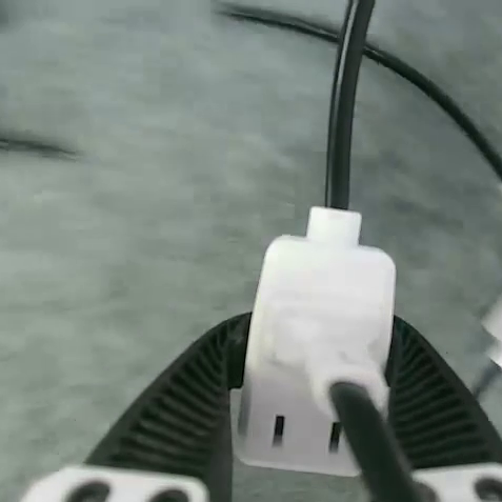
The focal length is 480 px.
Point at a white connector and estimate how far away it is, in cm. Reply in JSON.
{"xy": [322, 318], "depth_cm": 10.9}
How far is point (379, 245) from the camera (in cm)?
18.6
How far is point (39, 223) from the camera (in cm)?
17.4
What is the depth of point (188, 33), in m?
0.169
